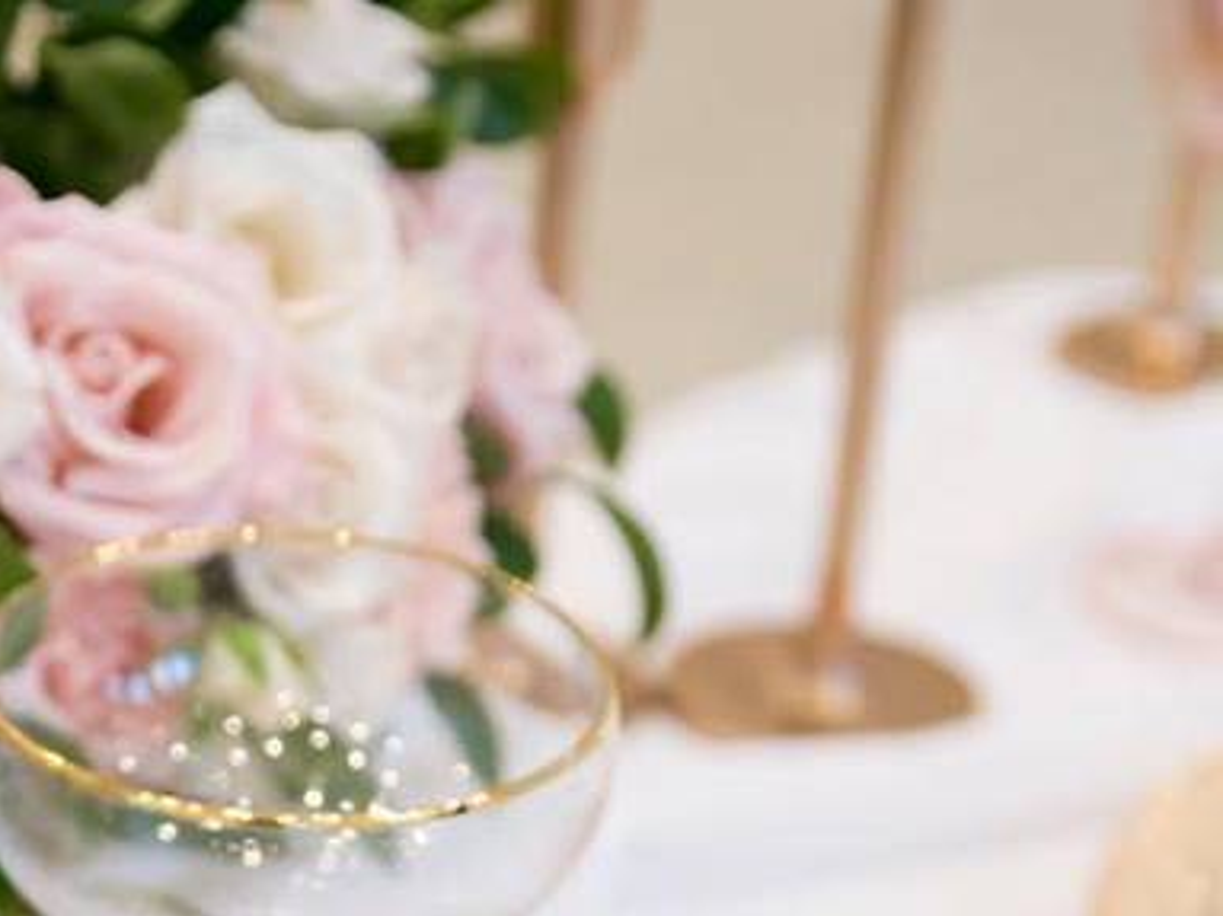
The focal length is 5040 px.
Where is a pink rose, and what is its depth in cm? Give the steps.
Pixel: (135, 371)
Endpoints: (14, 177), (225, 521)
Apparent size = √((225 - 14)² + (521 - 177)²) = 404 px
True size ≈ 6.6 cm
Distance from the camera = focal length · true size / apparent size = 5040 · 6.6 / 404 = 82.3 cm
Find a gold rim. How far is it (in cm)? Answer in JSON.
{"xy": [292, 818], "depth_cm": 75.2}
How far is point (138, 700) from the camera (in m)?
0.860
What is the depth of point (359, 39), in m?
0.890
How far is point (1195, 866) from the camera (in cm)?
95.3
